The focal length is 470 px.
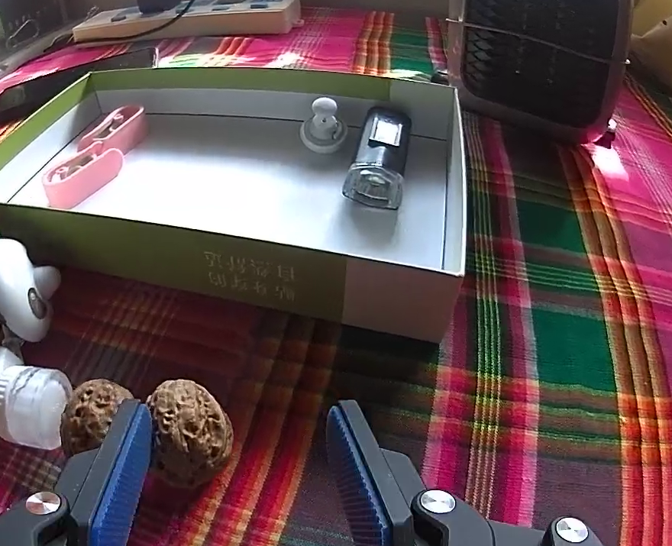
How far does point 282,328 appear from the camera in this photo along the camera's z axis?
171 millimetres

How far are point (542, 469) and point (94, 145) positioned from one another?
264 millimetres

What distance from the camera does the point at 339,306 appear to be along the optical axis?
0.542 feet

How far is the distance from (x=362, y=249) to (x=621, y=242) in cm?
14.3

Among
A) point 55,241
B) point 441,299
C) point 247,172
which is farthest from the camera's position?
point 247,172

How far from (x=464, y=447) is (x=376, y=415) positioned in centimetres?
3.2

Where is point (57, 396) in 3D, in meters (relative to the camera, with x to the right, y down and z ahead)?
(-0.083, 0.038, 0.121)

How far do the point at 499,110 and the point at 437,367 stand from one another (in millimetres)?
196

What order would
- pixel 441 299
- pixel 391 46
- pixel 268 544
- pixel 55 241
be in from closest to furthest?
pixel 268 544 < pixel 441 299 < pixel 55 241 < pixel 391 46

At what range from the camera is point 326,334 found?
0.170 metres

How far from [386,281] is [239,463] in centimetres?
7.3

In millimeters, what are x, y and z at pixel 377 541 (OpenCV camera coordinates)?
(9, 46, 73)

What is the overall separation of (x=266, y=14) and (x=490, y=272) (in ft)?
1.147

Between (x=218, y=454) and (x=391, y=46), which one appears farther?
(x=391, y=46)

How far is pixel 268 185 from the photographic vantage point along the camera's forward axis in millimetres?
231

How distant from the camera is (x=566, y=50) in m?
0.232

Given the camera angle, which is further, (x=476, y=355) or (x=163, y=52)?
(x=163, y=52)

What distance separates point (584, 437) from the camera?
0.469ft

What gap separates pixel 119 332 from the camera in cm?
16.7

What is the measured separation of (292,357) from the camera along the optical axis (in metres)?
0.163

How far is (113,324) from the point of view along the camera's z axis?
0.169 meters

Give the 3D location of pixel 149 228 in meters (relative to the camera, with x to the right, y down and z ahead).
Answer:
(-0.066, -0.016, 0.157)

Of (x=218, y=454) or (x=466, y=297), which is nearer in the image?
(x=218, y=454)
